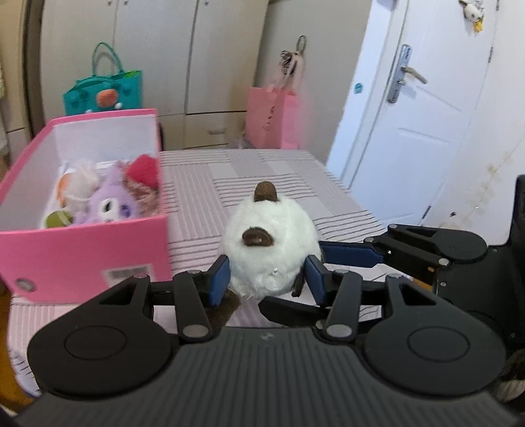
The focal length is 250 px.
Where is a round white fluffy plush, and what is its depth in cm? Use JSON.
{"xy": [261, 270], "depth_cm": 14.8}
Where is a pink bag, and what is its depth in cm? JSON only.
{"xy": [272, 117], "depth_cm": 94.2}
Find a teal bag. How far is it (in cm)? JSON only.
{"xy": [119, 91], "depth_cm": 70.3}
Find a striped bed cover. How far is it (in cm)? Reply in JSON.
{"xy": [205, 183], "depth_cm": 42.0}
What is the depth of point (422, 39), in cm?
58.7
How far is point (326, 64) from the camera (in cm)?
72.0
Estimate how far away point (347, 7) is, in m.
0.56
